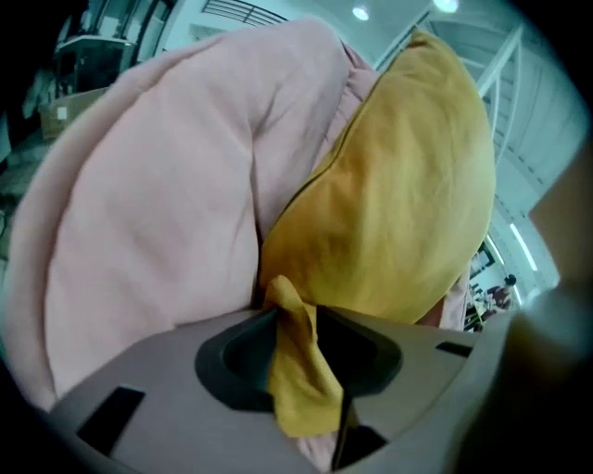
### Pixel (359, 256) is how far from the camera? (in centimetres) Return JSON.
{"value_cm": 11.6}

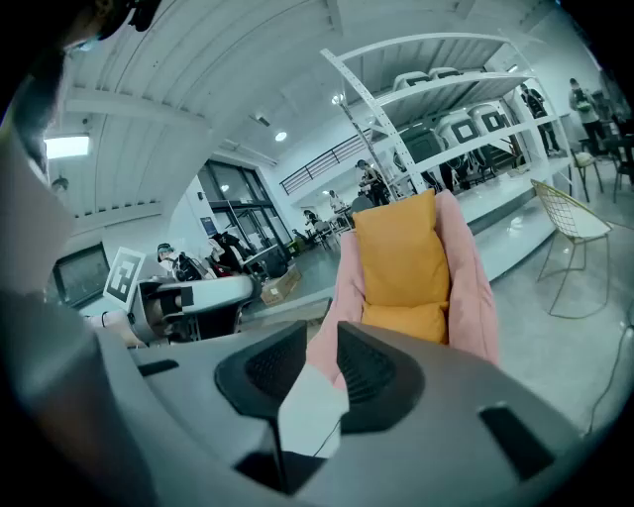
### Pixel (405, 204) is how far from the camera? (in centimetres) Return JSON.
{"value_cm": 53.8}

